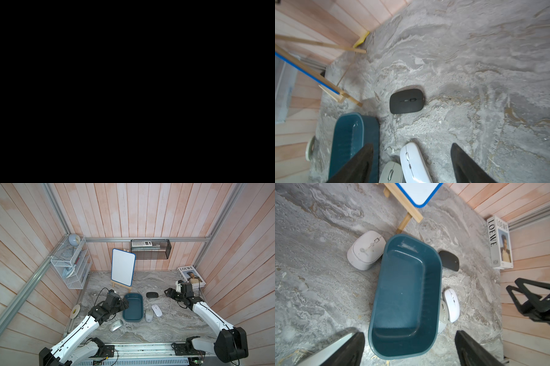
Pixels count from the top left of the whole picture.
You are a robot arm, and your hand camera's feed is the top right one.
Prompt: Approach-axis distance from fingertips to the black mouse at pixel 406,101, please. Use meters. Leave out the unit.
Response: 0.173

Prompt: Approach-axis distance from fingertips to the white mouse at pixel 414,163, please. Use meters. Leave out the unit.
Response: 0.074

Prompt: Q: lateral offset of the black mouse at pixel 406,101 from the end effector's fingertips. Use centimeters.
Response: left 1.7

